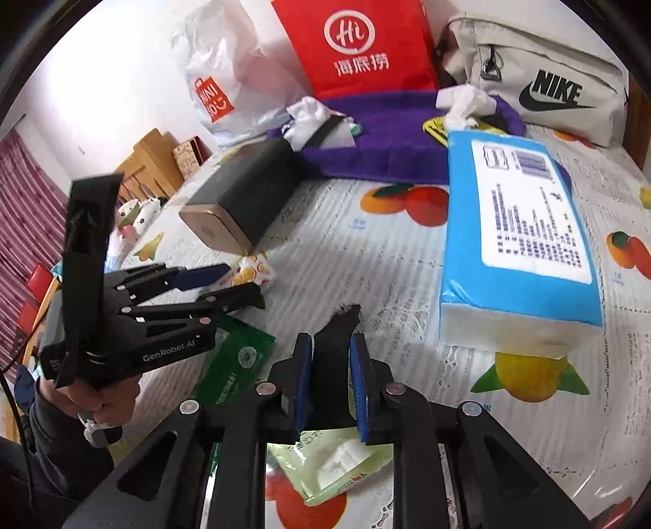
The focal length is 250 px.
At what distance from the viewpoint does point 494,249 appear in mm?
96

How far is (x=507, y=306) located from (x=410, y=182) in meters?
0.17

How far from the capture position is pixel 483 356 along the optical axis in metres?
0.12

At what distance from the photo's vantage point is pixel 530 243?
90 millimetres

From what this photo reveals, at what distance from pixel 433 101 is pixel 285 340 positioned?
0.39 metres

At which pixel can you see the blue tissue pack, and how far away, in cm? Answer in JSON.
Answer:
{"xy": [517, 240], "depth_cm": 9.3}

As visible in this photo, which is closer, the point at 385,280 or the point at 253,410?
the point at 253,410

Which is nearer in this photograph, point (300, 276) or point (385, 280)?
point (385, 280)

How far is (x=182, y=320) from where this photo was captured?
12.9 cm

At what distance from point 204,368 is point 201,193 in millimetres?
170

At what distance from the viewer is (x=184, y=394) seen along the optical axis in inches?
6.64

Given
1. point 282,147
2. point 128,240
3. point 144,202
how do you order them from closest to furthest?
point 282,147
point 128,240
point 144,202

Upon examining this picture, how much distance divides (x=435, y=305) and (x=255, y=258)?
0.537 feet

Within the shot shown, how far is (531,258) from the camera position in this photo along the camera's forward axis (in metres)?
0.09

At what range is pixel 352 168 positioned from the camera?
0.24 metres

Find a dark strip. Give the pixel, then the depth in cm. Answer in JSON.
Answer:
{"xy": [332, 358], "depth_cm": 12.3}

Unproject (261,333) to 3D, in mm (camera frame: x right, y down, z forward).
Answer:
(-50, 40, 172)

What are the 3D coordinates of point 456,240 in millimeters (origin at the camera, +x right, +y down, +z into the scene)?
(59, -17, 107)

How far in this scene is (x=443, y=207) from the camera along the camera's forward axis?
0.20 meters
